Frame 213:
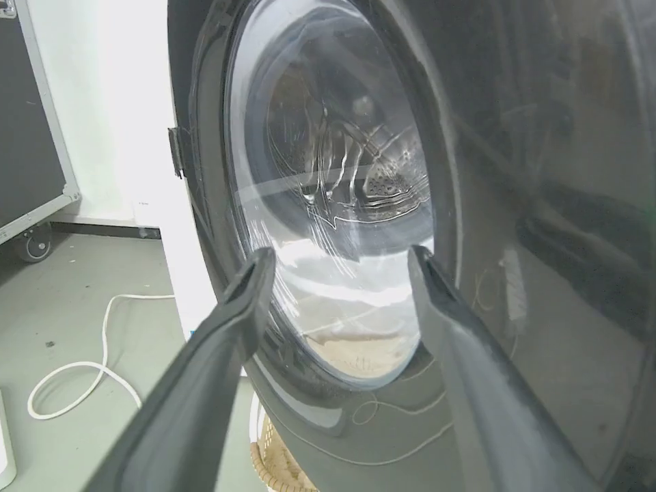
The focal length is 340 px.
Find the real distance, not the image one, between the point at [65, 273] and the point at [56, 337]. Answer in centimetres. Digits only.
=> 30.0
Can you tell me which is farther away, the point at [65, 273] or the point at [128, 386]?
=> point at [65, 273]
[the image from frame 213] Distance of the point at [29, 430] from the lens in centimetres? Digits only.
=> 60.2
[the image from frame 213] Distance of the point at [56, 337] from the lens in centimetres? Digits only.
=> 79.8
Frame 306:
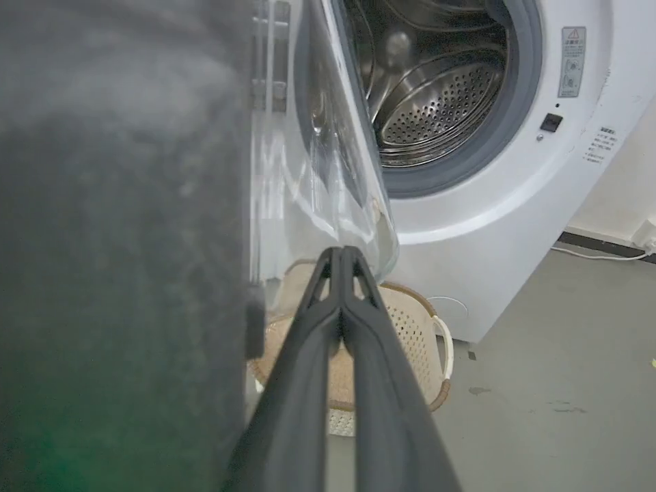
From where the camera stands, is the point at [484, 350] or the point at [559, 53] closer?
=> point at [559, 53]
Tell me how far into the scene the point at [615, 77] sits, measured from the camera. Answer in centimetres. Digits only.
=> 35.6
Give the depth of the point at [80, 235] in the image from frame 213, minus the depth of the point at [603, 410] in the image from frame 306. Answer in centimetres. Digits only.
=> 58.7
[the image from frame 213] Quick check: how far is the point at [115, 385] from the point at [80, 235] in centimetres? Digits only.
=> 77.9
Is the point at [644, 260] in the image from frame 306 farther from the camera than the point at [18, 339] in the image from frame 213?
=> Yes.
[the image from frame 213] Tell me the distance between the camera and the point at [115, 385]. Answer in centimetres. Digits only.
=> 68.6
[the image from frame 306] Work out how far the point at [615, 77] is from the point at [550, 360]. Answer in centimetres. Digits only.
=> 61.1
